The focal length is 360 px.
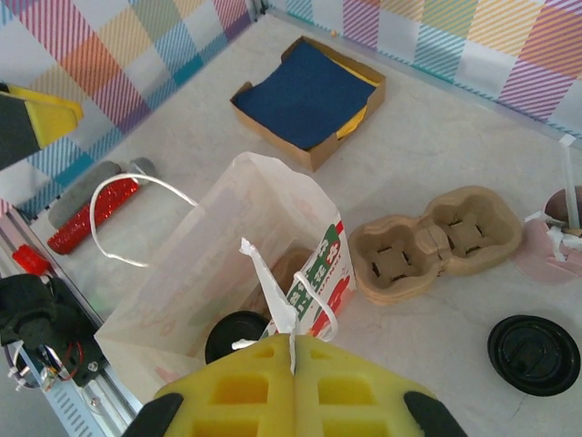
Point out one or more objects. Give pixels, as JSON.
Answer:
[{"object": "coffee", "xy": [234, 335]}]

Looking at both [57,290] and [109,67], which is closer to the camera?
[57,290]

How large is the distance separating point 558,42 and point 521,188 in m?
0.21

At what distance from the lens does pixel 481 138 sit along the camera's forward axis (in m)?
0.60

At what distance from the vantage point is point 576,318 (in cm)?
46.5

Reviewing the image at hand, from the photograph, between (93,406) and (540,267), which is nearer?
(540,267)

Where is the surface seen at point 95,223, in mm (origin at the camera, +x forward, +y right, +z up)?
(655, -352, -7)

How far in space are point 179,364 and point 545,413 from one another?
1.437 ft

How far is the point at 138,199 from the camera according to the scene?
2.219 ft

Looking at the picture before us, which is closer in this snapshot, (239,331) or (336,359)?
(336,359)

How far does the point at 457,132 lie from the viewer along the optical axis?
2.026 ft

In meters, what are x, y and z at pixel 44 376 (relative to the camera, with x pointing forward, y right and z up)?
(0.553, -0.379, -0.244)

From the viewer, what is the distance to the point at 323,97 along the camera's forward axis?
26.05 inches

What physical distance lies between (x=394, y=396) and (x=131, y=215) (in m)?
0.68

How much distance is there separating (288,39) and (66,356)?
0.75 m

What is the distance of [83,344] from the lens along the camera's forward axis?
0.56 m

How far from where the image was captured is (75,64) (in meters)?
0.66

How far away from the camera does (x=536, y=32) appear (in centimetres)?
52.1
